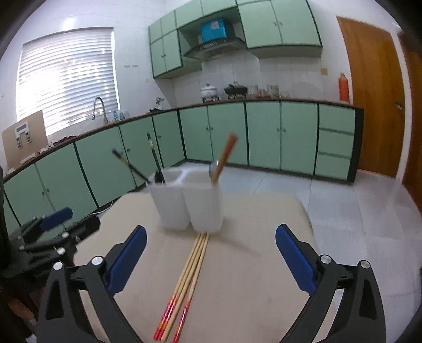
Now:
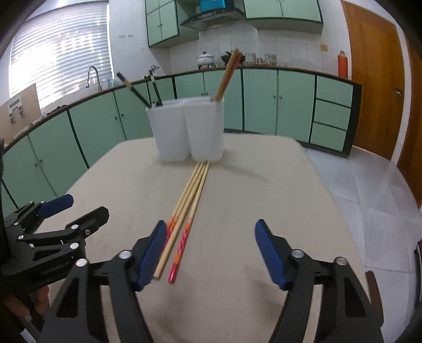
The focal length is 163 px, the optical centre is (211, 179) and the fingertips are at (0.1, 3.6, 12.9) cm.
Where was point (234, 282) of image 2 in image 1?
out of view
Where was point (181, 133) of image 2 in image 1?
[181, 208]
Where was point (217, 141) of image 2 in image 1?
[215, 217]
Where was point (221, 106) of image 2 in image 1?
[219, 186]
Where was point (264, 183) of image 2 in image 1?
[258, 260]
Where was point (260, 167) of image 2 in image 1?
[257, 240]
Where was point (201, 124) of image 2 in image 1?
[200, 204]
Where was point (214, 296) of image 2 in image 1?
out of view
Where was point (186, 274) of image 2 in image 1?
[186, 340]
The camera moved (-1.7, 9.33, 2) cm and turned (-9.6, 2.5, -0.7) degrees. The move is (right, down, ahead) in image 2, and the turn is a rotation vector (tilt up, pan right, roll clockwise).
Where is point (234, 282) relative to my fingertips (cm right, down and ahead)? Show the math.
Same point in image 1: out of view, so can't triangulate
Estimated depth ≈ 13.7 cm
Right of the camera ≈ 2.3 cm
Down from the camera ≈ 10.2 cm
From the fingertips = (right, down, depth) - fingertips = (2.3, 10.2, 13.7) - (0.1, 3.6, 12.9) = (2.2, 6.6, 0.8) cm
Would the fingertips close on that exact spot? no
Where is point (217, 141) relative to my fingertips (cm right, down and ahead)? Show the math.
Same point in image 1: (215, 217)
Lens distortion: small
Without the rotation = (215, 217) rotated by (9.6, -2.5, 0.7) degrees = (208, 189)
Disparity in y = 189 - 141 = 48 px
Pixels from centre = 189 - 179 = 10 px
Depth = (focal length · move down - pixels from centre · move ahead) / disparity = (163 · 9.33 - 10 · 2) / 48 = (1520.79 - 20) / 48 = 1500.79 / 48 = 31.3 cm
Right of the camera ≈ 1.2 cm
Down from the camera ≈ -7.6 cm
From the fingertips = (right, down, depth) - fingertips = (1.2, -7.6, 31.3) - (0.1, 3.6, 12.9) = (1.1, -11.2, 18.4) cm
Would the fingertips close on that exact spot? no
